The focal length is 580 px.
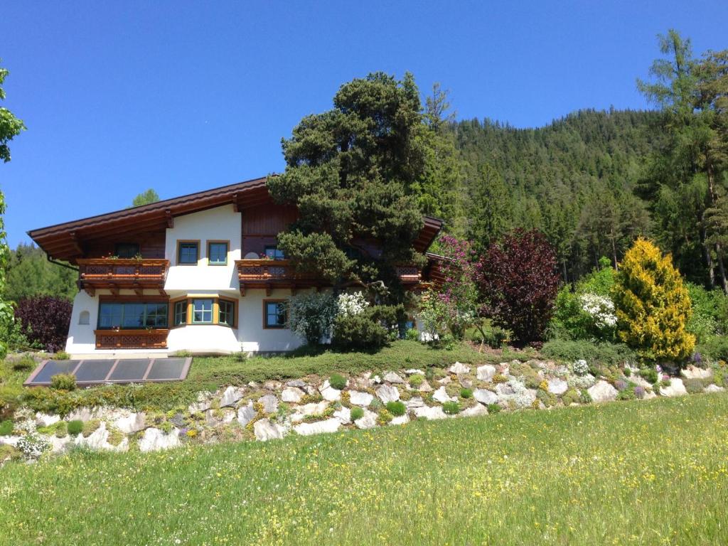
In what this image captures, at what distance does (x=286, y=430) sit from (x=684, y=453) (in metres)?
11.7

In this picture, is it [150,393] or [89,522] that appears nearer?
[89,522]

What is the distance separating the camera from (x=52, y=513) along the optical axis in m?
9.48

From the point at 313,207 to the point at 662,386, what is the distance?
1589 centimetres

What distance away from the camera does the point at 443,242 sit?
99.1 feet

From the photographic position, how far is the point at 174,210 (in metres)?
28.0

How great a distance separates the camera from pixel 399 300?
1049 inches

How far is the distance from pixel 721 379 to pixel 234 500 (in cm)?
2171

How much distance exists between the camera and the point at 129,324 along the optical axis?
92.1ft

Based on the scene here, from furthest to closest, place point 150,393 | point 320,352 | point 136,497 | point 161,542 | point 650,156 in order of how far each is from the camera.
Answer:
point 650,156
point 320,352
point 150,393
point 136,497
point 161,542

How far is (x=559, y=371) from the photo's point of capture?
2231 cm

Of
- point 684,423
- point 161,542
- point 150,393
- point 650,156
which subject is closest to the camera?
point 161,542

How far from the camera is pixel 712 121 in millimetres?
35688

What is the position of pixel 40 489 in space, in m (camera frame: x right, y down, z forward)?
(-6.01, 4.03, 10.78)

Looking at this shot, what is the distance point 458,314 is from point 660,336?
26.8 ft

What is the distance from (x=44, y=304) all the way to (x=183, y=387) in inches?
780

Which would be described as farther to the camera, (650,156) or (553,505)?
(650,156)

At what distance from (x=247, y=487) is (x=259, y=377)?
32.0 ft

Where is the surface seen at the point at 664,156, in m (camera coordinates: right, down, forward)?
(19.30, -7.51, 37.22)

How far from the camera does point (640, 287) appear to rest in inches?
966

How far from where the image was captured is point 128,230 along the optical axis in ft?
93.7

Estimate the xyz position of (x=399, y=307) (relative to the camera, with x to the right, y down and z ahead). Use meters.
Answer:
(1.55, 1.52, 25.58)

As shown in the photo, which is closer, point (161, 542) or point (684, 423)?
point (161, 542)
